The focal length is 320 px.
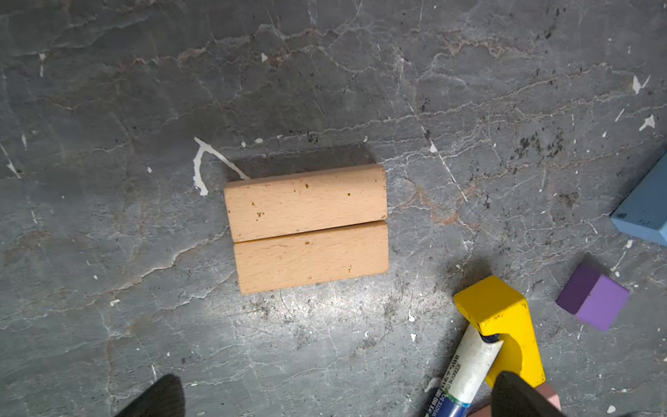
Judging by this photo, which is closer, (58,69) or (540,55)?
(58,69)

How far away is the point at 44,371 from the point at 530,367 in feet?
0.845

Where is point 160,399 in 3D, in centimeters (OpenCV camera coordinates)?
(-4.4, 4.6, 8.1)

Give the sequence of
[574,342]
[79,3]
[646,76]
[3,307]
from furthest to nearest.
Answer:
[574,342]
[646,76]
[3,307]
[79,3]

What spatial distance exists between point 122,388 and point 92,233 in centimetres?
8.1

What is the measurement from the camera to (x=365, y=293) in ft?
0.591

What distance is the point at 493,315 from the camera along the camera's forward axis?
16.4 cm

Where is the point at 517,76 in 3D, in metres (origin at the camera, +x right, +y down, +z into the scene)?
(0.097, -0.065, 0.167)

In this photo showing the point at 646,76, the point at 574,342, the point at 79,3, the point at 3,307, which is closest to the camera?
the point at 79,3

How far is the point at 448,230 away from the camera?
0.593ft

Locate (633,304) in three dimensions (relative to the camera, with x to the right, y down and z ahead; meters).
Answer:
(0.212, 0.064, 0.220)

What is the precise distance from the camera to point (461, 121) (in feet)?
0.550

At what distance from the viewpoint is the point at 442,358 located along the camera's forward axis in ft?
0.659

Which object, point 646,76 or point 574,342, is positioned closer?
point 646,76

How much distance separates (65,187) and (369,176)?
0.137 metres

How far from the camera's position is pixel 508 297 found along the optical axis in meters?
0.170

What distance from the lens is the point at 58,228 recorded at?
0.481ft

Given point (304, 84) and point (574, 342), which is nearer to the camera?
point (304, 84)

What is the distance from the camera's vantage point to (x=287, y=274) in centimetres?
15.4

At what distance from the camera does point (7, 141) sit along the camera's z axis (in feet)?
0.446

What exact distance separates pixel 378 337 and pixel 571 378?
0.157 metres

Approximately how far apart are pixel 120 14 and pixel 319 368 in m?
0.188

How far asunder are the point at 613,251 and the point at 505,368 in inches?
4.15
